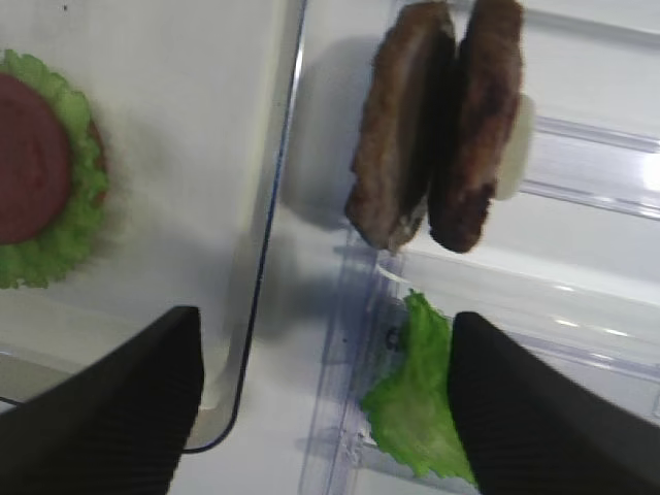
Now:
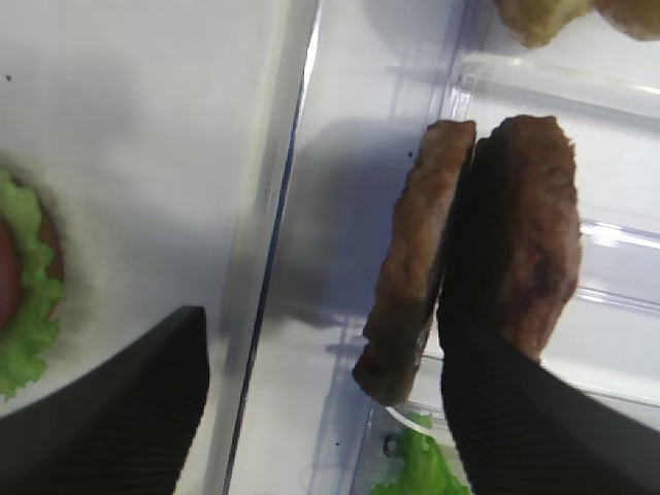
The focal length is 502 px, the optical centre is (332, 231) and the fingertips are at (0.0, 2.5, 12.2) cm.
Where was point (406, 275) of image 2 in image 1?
[382, 107]
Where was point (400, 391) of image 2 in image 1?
[384, 217]
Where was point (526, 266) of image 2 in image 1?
[478, 93]
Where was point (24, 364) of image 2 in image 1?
[72, 245]
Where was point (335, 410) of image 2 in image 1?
[342, 309]
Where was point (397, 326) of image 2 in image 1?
[377, 155]
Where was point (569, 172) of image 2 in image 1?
[514, 21]
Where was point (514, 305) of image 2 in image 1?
[469, 128]
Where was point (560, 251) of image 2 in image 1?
[504, 74]
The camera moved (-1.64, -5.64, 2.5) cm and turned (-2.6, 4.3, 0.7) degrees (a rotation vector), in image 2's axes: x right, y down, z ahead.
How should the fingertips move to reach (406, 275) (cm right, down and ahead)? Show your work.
In image 1: (382, 107)
Lens distortion: small
Without the rotation = (382, 107) rotated by (2.6, -4.3, -0.7) degrees = (343, 83)
Shift in y = 83 - 275 = -192 px
Pixels from centre = 83 - 231 = -148 px
Depth = (focal length × move down - pixels from centre × move ahead) / shift = (502 × (-5.64) - (-148) × 2.5) / (-192) = (-2831.28 - (-370)) / (-192) = -2461.28 / (-192) = 12.8 cm
Right of the camera = (x - centre x) × depth / focal length = (406 - 332) × 12.8 / 502 = 1.9 cm
Down from the camera = (y - centre y) × depth / focal length = (275 - 231) × 12.8 / 502 = 1.1 cm
Offset = (right, down, depth) - fingertips = (1.9, 1.1, 12.8) - (0.0, 2.5, 12.2) = (1.9, -1.4, 0.6) cm
Between the fingers? maybe
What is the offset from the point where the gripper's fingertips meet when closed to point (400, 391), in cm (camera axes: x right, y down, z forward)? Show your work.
In image 1: (384, 217)
Lens distortion: small
Without the rotation = (384, 217) rotated by (2.6, -4.3, -0.7) degrees = (346, 194)
Shift in y = 194 - 391 = -197 px
Pixels from centre = 194 - 231 = -37 px
Depth = (focal length × move down - pixels from centre × move ahead) / shift = (502 × (-5.64) - (-37) × 2.5) / (-197) = (-2831.28 - (-92.5)) / (-197) = -2738.78 / (-197) = 13.9 cm
Right of the camera = (x - centre x) × depth / focal length = (400 - 332) × 13.9 / 502 = 1.9 cm
Down from the camera = (y - centre y) × depth / focal length = (391 - 231) × 13.9 / 502 = 4.4 cm
Offset = (right, down, depth) - fingertips = (1.9, 4.4, 13.9) - (0.0, 2.5, 12.2) = (1.9, 1.9, 1.7) cm
Between the fingers? no
